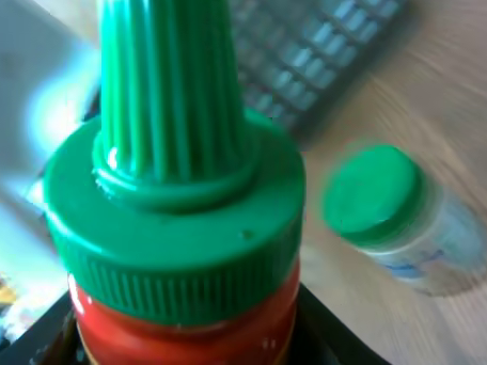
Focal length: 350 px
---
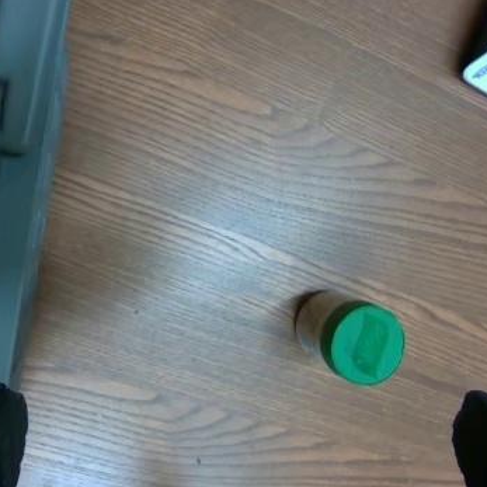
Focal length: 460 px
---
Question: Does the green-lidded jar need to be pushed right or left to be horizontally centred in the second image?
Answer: left

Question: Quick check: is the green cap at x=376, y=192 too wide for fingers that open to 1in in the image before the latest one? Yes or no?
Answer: yes

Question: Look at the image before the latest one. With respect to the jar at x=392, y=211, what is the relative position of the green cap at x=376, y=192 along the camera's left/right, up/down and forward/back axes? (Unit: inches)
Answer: 0.2in left, then 0.4in up, then 0.3in forward

